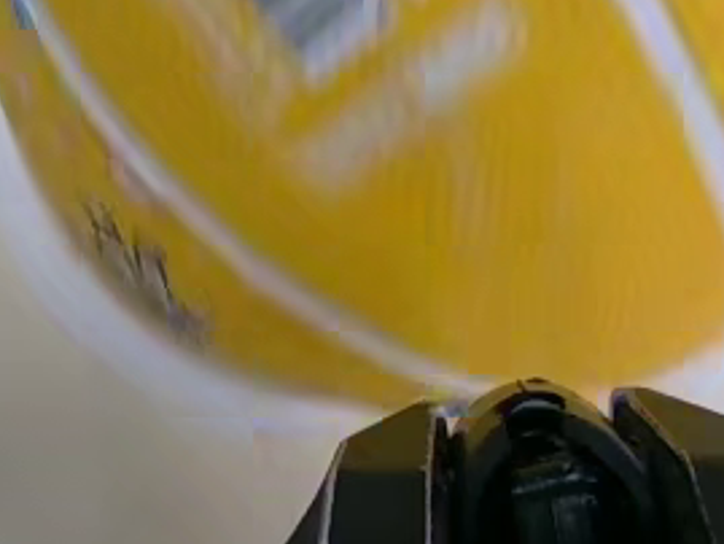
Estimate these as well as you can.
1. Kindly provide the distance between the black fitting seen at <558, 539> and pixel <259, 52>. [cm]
around 7.2 cm
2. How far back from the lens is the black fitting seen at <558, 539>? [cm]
around 8.0 cm
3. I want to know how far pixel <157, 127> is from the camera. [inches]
around 5.4 in
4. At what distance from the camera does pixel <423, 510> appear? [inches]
around 3.0 in
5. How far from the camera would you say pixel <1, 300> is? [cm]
around 20.3 cm
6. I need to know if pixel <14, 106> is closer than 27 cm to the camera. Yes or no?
yes
